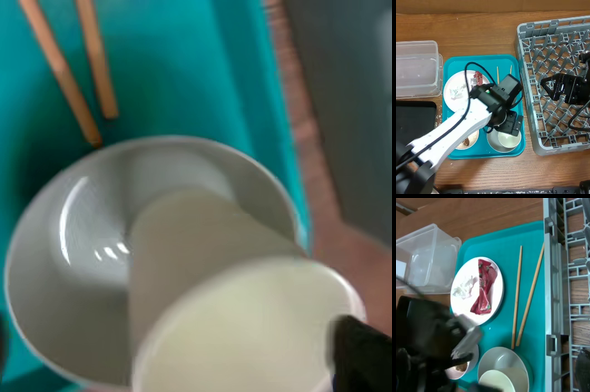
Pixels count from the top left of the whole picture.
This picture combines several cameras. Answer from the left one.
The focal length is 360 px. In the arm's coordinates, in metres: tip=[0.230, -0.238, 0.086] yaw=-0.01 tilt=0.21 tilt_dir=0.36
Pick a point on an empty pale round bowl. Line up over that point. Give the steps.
Empty pale round bowl: pixel (64, 239)
Spot straight below the gripper: (162, 312)
Offset right in the image ~ -0.034 m
Offset up in the image ~ -0.016 m, after correcting for the viewing angle (in raw pixels, the point is above the landing spot)
Image right, in the arm's axes = (cos(yaw), sin(yaw)) = (cos(-0.01), sin(-0.01)) = (1.000, -0.010)
Image up, in the arm's axes = (-sin(yaw), cos(yaw)) = (0.010, 1.000)
Move = offset right * image right + offset up * image up = -0.034 * (1.000, -0.010) + (-0.016) * (0.010, 1.000) = (-0.034, -0.016) m
Target = tip + move = (0.230, -0.238) + (-0.034, -0.016) = (0.196, -0.254) m
Length of the move = sqrt((-0.034)**2 + (-0.016)**2) = 0.038 m
Lined up before moving (within 0.02 m)? 0.038 >= 0.02, so no
